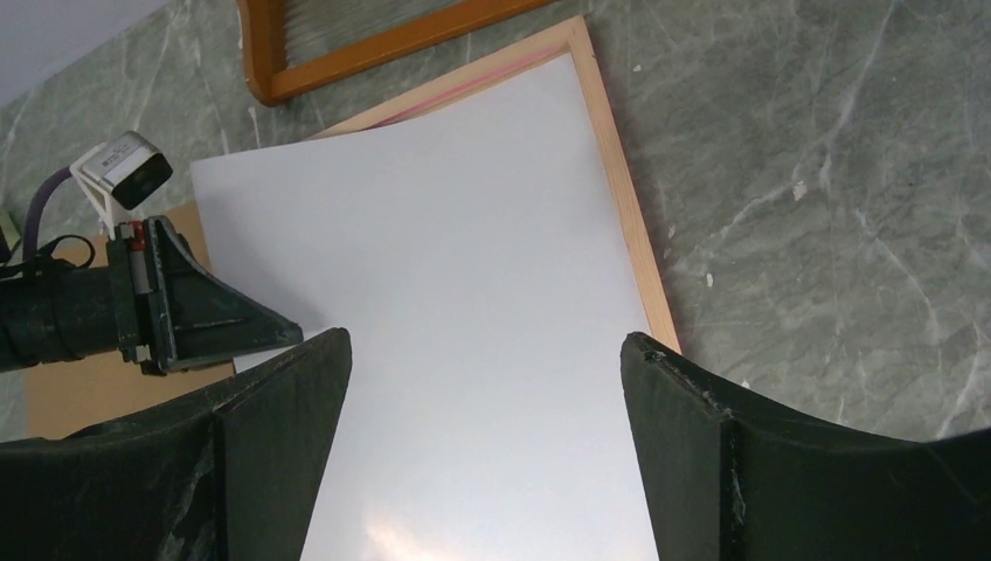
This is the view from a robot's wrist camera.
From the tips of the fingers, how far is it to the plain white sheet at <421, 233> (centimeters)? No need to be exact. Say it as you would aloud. twenty-six centimetres
